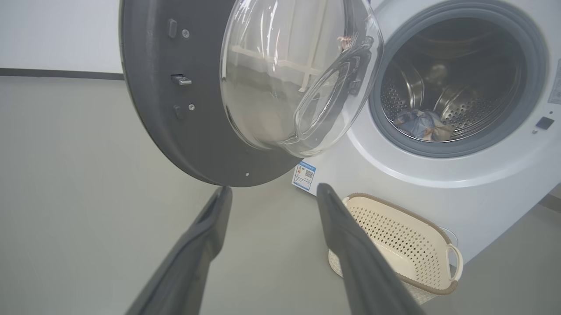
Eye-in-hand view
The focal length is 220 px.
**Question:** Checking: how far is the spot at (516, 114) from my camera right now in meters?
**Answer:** 0.388 metres.

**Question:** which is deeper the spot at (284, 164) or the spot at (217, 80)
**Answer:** The spot at (284, 164).

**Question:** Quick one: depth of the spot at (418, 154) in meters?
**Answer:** 0.515 metres.

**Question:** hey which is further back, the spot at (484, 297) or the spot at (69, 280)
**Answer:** The spot at (484, 297).

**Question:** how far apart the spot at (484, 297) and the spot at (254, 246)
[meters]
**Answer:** 0.604 metres.

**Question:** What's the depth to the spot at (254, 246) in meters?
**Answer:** 0.554 metres.

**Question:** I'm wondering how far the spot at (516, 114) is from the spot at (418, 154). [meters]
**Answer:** 0.189 metres.

